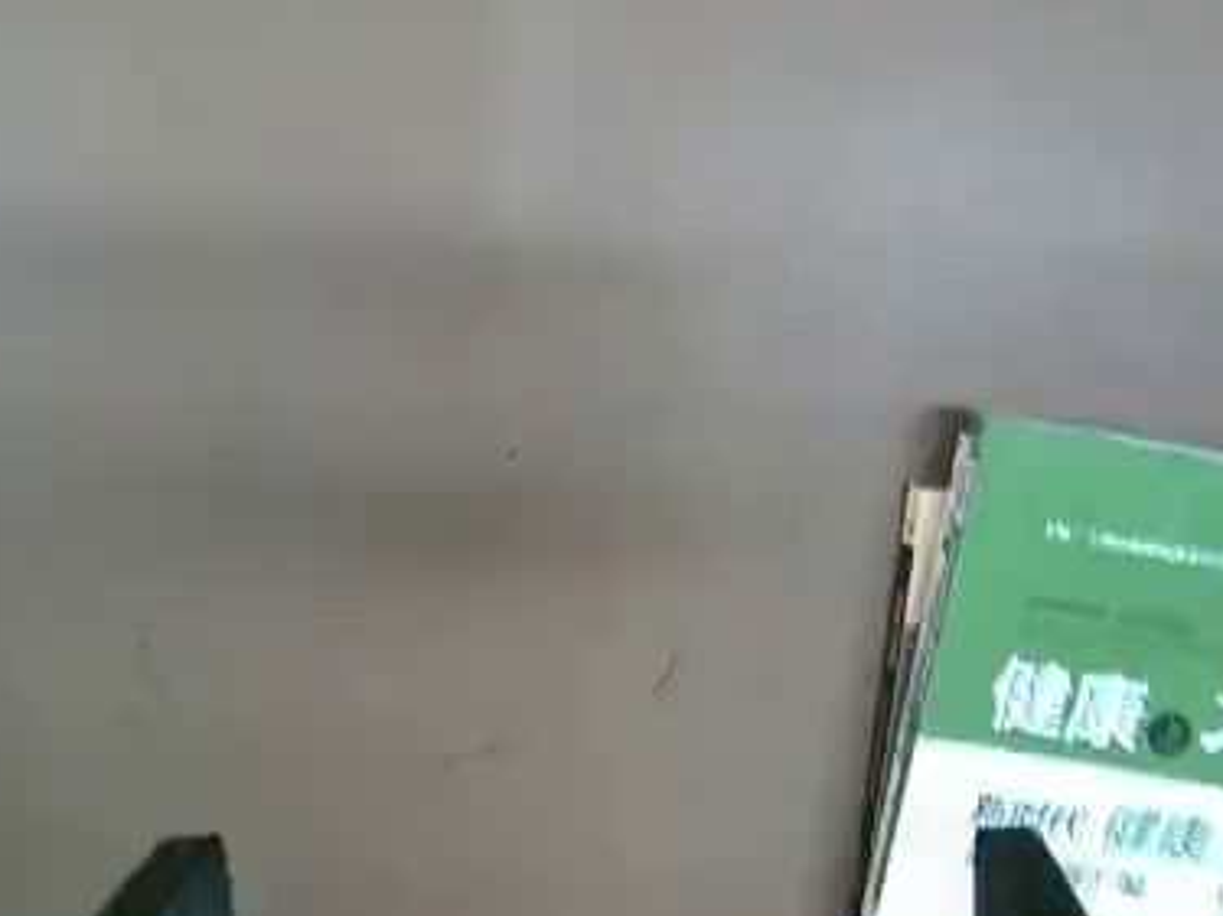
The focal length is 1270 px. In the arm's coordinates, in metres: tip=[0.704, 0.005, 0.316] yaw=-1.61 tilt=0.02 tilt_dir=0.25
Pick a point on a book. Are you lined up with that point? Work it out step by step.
Book: pixel (1169, 656)
Where the gripper would land: (667, 465)
Error right in the image: about 0.168 m
Error up in the image: about -0.059 m
Image right, in the arm's axes = (cos(yaw), sin(yaw)) = (cos(-1.61), sin(-1.61)) = (-0.039, -0.999)
Image up, in the arm's axes = (-sin(yaw), cos(yaw)) = (0.999, -0.039)
Move = error right * image right + error up * image up = 0.168 * (-0.039, -0.999) + (-0.059) * (0.999, -0.039) = (-0.065, -0.166) m
New position = tip + move = (0.704, 0.005) + (-0.065, -0.166) = (0.639, -0.161) m
Length of the move = sqrt((-0.065)^2 + (-0.166)^2) = 0.178 m
Lined up (within 0.02 m)? 0.178 >= 0.02, so no
